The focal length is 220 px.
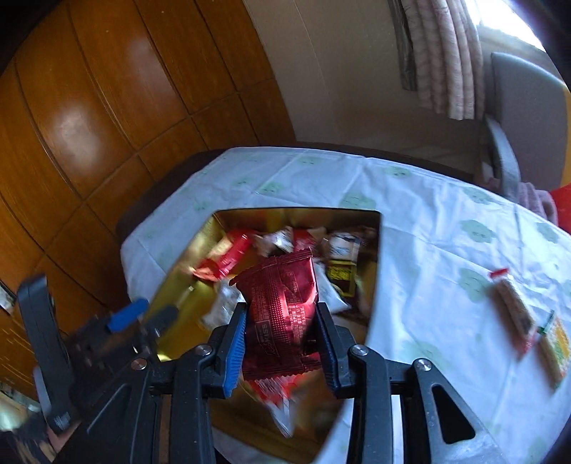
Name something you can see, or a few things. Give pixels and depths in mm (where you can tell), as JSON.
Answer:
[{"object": "grey chair", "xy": [525, 107]}, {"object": "tin", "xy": [375, 271]}, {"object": "dark red snack packet", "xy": [282, 300], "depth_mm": 110}]

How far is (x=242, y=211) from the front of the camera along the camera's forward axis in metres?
0.345

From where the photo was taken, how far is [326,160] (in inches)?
18.24

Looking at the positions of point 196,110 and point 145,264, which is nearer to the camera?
point 145,264

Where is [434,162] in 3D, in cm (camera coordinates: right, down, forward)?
(96.0, -54.0, 104.7)

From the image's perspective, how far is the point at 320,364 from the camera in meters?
0.105

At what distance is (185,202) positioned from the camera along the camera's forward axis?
57.0 cm

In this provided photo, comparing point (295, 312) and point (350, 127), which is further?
point (350, 127)

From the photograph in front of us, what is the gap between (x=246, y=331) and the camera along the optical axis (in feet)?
0.348

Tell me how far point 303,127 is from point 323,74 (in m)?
0.528

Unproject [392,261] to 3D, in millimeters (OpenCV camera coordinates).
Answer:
(144, 16, 256)

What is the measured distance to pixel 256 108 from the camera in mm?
1339

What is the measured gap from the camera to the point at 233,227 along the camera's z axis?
38.3 cm

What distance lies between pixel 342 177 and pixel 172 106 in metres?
1.129

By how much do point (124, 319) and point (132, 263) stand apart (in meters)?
0.347

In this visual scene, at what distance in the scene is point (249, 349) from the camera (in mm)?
105

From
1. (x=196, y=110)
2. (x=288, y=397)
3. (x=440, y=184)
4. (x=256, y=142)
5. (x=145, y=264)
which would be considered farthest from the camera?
(x=256, y=142)
